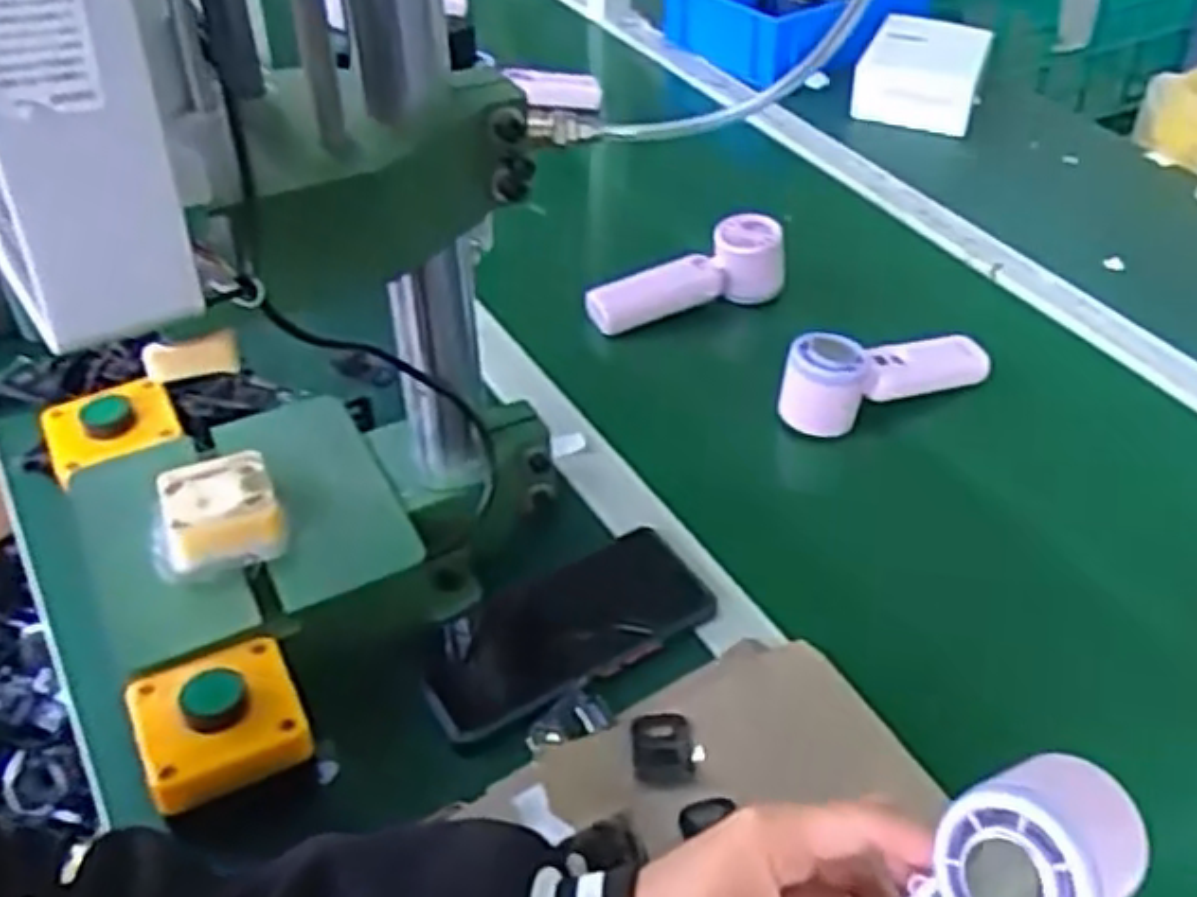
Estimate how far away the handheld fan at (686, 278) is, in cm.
89.3
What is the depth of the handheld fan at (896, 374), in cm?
80.6
